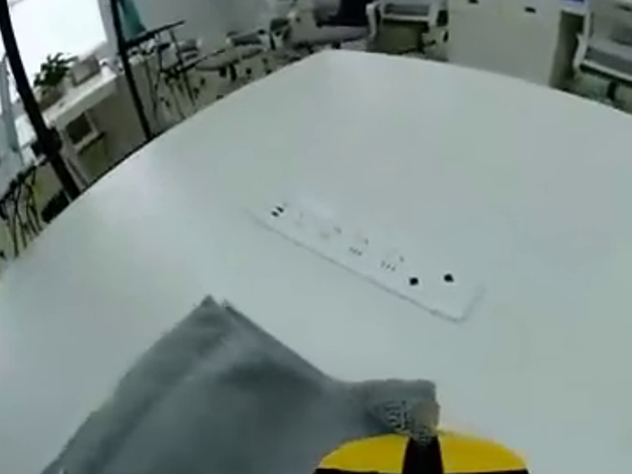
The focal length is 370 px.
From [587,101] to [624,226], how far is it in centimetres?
40.3

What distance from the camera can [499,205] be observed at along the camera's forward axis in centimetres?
39.5

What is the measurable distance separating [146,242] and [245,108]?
40.2cm

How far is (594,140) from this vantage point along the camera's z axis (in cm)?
46.7

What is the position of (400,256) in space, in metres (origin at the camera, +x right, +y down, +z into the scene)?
(0.085, 0.019, 0.369)

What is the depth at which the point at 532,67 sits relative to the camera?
6.516ft

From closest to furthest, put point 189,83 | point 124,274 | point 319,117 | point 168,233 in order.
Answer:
point 124,274 < point 168,233 < point 319,117 < point 189,83

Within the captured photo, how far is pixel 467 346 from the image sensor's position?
0.28 meters

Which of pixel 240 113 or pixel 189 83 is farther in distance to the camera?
pixel 189 83

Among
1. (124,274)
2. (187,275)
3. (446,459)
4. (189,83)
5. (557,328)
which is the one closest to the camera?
(446,459)

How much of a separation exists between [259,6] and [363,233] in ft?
11.12

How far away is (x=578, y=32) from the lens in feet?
6.05

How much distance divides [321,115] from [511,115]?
0.34 meters

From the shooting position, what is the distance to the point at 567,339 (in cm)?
25.7

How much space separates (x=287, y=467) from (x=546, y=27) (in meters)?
2.58

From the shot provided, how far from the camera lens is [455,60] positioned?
2.40 metres

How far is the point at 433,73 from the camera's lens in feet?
2.42

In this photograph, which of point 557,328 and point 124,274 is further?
point 124,274

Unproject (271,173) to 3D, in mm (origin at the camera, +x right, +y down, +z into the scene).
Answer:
(-66, -92, 537)

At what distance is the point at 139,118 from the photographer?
1808mm

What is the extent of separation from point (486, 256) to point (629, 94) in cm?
245.4

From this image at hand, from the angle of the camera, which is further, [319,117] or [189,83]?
[189,83]

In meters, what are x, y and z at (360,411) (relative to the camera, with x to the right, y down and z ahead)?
(0.029, 0.132, 0.260)
